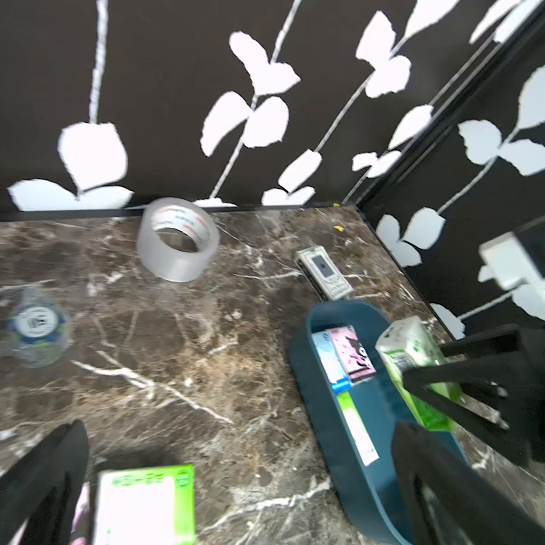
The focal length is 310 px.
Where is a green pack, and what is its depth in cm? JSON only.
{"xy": [146, 505], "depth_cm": 23.5}
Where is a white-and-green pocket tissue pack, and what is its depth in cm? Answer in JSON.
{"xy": [410, 349], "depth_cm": 23.8}
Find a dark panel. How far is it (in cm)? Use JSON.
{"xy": [324, 271], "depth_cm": 51.8}
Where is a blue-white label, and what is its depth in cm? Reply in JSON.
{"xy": [36, 325], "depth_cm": 24.8}
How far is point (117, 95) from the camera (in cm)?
32.6
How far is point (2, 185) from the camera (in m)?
0.345
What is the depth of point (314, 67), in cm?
41.2
